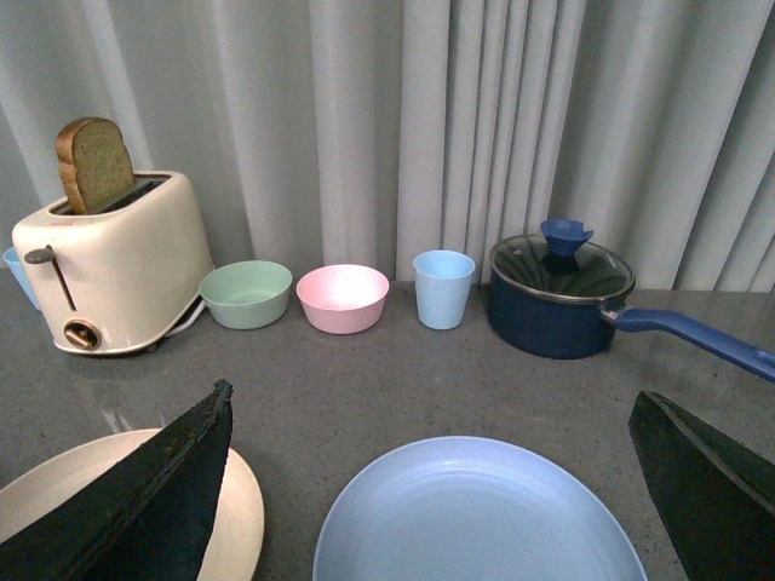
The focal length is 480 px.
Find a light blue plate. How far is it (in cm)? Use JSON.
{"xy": [478, 513], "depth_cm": 37.8}
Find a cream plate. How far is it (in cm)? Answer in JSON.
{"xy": [246, 513], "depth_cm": 35.2}
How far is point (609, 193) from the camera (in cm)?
61.3
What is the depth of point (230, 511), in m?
0.36
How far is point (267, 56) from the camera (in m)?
0.57
